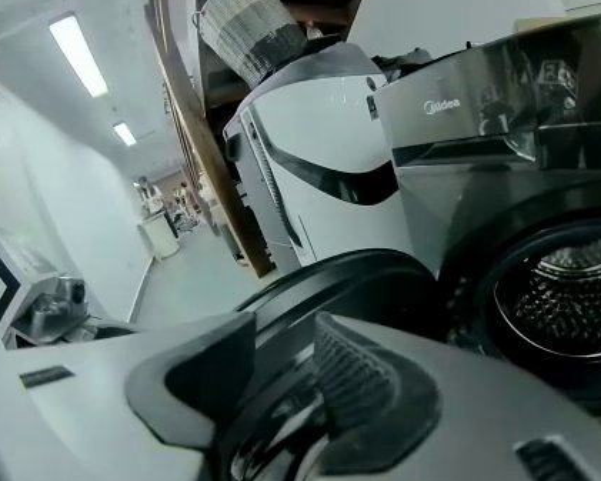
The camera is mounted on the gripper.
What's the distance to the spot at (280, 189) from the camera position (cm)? 74.4
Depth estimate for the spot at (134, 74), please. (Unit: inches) 69.6
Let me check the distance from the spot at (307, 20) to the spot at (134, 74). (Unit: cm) 232.3
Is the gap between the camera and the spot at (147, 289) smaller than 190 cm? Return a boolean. false
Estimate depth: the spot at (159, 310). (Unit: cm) 189.9
